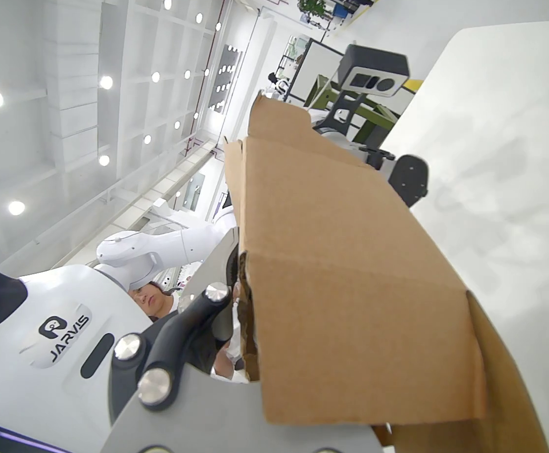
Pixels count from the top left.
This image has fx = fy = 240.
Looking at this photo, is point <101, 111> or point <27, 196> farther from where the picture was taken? point <101, 111>
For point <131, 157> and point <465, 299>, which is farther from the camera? point <131, 157>
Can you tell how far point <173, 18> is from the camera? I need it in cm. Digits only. 377
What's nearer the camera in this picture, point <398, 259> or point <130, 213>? point <398, 259>
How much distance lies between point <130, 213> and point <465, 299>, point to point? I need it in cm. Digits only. 605
